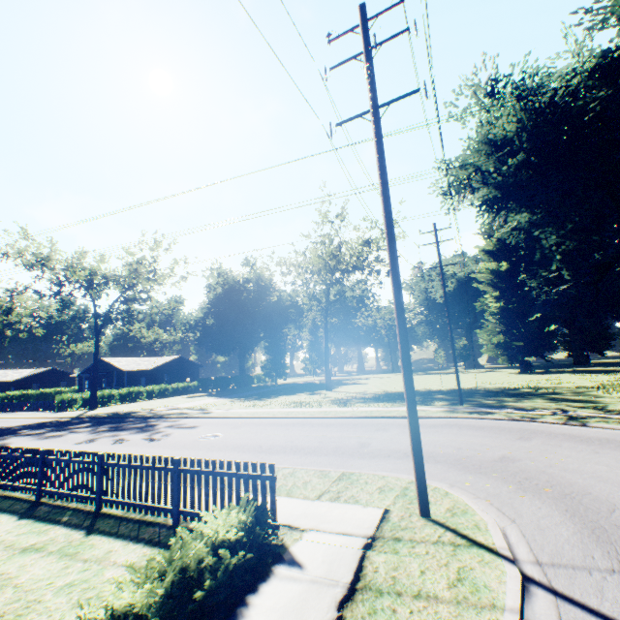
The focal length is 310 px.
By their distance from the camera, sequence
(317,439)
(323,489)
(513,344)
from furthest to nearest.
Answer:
1. (513,344)
2. (317,439)
3. (323,489)

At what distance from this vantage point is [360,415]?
17.7m

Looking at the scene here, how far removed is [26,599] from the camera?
450 cm

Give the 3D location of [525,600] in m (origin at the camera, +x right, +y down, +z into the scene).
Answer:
(2.66, 3.58, 3.83)

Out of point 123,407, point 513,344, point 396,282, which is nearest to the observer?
point 396,282

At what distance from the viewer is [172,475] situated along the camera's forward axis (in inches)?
265

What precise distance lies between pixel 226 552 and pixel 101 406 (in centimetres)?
4284

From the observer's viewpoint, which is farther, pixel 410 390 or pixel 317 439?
pixel 317 439

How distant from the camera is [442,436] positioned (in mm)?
11977

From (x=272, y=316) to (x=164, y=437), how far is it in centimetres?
4927

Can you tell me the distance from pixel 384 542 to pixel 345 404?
18687mm

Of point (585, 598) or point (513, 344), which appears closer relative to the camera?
point (585, 598)

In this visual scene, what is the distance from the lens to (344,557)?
4773 millimetres

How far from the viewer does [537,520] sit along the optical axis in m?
5.57

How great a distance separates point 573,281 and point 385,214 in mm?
43199

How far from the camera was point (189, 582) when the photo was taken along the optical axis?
390cm

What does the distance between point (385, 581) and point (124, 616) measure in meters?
3.15

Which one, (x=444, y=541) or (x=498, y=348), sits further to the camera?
(x=498, y=348)

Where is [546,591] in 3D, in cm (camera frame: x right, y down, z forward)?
(303, 360, 397)

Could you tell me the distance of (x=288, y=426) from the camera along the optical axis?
16312 millimetres

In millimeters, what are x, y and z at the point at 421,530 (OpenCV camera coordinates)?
(1939, 3819, 5371)

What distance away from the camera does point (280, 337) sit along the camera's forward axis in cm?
6800

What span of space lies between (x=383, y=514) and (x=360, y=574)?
182cm
